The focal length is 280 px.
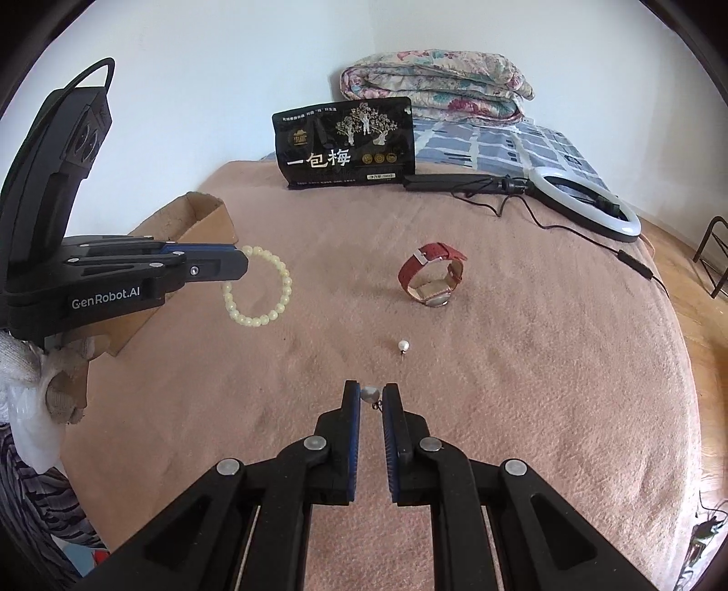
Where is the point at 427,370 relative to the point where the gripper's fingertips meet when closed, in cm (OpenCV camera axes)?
(4.6, 0.6, 8.1)

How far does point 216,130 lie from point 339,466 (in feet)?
2.66

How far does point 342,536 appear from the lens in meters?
0.14

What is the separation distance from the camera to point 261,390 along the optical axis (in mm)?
211

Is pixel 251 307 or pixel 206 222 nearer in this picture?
pixel 251 307

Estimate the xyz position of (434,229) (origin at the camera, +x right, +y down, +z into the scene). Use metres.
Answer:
(0.086, -0.108, 0.333)

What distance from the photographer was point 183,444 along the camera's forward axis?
0.18m

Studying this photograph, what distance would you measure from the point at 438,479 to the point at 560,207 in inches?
18.16

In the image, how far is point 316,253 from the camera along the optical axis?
32.1cm

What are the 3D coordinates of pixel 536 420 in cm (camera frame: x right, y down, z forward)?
(12.8, 7.9, 17.1)

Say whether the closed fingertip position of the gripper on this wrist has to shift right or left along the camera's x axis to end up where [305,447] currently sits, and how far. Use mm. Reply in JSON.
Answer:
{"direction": "left", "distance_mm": 19}

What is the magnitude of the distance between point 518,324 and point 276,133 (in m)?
0.47

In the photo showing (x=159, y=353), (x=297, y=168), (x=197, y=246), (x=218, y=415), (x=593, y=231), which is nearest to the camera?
(x=197, y=246)

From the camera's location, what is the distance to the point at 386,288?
10.72 inches

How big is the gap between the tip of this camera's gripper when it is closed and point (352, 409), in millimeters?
33

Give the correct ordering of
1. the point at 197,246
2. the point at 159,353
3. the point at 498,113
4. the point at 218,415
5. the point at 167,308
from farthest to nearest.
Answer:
1. the point at 498,113
2. the point at 167,308
3. the point at 159,353
4. the point at 218,415
5. the point at 197,246

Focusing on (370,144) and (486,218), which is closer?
(486,218)

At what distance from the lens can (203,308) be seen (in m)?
0.28

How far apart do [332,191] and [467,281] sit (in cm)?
28.9

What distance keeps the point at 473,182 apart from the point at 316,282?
0.30 meters

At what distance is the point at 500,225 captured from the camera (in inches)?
13.18

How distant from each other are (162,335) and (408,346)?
0.899 ft

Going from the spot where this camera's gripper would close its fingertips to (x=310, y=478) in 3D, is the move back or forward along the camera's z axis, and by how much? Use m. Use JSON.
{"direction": "back", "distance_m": 0.061}

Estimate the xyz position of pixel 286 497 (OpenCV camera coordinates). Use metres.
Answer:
(-0.020, 0.045, 0.056)

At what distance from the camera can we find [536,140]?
0.75 metres

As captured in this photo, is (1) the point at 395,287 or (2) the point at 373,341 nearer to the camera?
(2) the point at 373,341

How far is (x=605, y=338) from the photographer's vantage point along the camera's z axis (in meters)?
0.20
